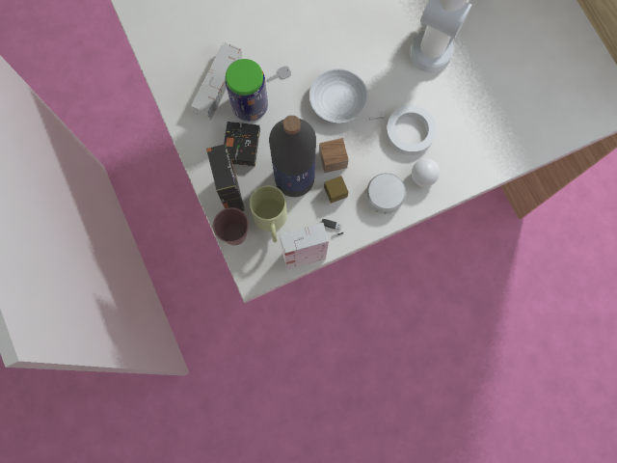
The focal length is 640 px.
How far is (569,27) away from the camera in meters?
1.511

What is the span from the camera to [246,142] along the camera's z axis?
1412 mm

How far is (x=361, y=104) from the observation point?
4.751 feet

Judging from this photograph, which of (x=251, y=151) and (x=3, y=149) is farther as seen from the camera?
(x=251, y=151)

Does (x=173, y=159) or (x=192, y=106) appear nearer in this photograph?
(x=192, y=106)

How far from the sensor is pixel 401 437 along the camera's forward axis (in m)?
2.186

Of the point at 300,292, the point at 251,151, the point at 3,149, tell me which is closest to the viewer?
the point at 3,149

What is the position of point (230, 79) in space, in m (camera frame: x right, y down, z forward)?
(-0.159, -0.310, 1.318)

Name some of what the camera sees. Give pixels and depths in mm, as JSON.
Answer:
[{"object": "box", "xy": [215, 82], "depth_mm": 1432}, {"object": "mug", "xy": [269, 207], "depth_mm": 1404}]

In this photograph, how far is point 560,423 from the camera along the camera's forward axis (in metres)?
2.199

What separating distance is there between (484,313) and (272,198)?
118.5 cm

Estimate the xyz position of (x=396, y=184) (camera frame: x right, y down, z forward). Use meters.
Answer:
(0.189, -0.100, 1.385)

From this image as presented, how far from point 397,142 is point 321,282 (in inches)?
38.38

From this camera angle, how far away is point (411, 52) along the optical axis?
1472 mm

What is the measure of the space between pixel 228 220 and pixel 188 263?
98.7 cm

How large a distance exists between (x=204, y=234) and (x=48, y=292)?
1.197 meters

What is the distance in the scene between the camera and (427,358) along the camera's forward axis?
2.246 meters

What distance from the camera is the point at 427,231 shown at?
92.50 inches
